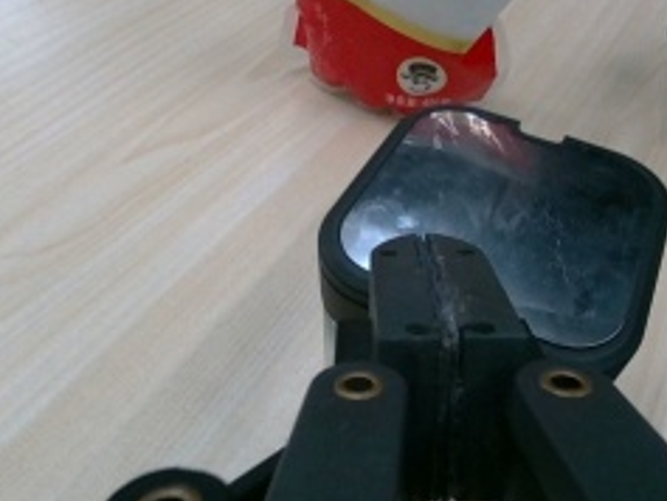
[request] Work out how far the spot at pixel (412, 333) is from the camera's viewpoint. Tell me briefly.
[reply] I'd say 80 mm.
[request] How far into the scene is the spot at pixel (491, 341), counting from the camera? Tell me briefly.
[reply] 77 mm from the camera.
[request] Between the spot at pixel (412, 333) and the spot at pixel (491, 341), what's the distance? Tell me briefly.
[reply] 10 mm or so.
